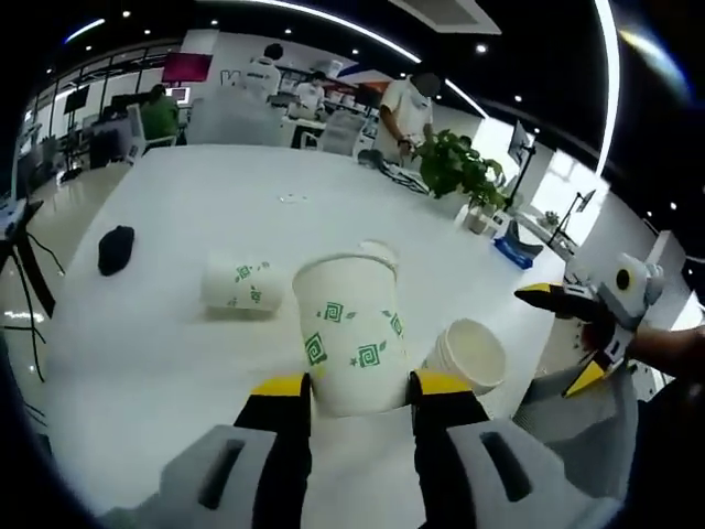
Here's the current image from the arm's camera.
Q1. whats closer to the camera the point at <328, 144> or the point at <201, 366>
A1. the point at <201, 366>

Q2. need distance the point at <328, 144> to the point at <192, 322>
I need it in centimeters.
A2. 241.3 cm

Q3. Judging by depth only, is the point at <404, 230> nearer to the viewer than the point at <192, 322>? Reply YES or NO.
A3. NO

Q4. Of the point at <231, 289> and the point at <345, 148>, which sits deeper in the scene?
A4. the point at <345, 148>

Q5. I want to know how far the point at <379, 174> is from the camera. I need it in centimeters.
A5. 102.4 cm

